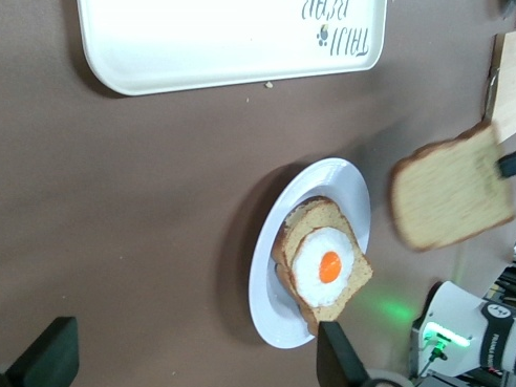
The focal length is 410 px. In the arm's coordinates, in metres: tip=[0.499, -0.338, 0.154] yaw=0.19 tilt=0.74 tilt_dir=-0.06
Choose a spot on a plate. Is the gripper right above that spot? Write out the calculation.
Plate: pixel (332, 178)
Going straight down, the gripper lands at: (54, 236)
Gap right in the image ≈ 0.291 m
Gap up in the image ≈ -0.004 m
Image right, in the arm's axes = (cos(yaw), sin(yaw)) = (cos(0.19), sin(0.19)) = (0.982, 0.189)
Image up, in the arm's axes = (-sin(yaw), cos(yaw)) = (-0.189, 0.982)
Move = gap right * image right + gap up * image up = 0.291 * (0.982, 0.189) + (-0.004) * (-0.189, 0.982) = (0.287, 0.051) m
Goal = tip + move = (0.499, -0.338) + (0.287, 0.051) = (0.786, -0.287) m
Distance to move = sqrt(0.287^2 + 0.051^2) = 0.291 m
Lined up (within 0.02 m)? 0.291 >= 0.02, so no
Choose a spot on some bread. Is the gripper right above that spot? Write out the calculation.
Bread: pixel (317, 213)
Going straight down, the gripper lands at: (54, 236)
Gap right in the image ≈ 0.274 m
Gap up in the image ≈ -0.042 m (measured parallel to the ground, though from here the point appears above the landing spot)
Image right, in the arm's axes = (cos(yaw), sin(yaw)) = (cos(0.19), sin(0.19)) = (0.982, 0.189)
Image up, in the arm's axes = (-sin(yaw), cos(yaw)) = (-0.189, 0.982)
Move = gap right * image right + gap up * image up = 0.274 * (0.982, 0.189) + (-0.042) * (-0.189, 0.982) = (0.277, 0.011) m
Goal = tip + move = (0.499, -0.338) + (0.277, 0.011) = (0.776, -0.327) m
Distance to move = sqrt(0.277^2 + 0.011^2) = 0.277 m
Lined up (within 0.02 m)? 0.277 >= 0.02, so no
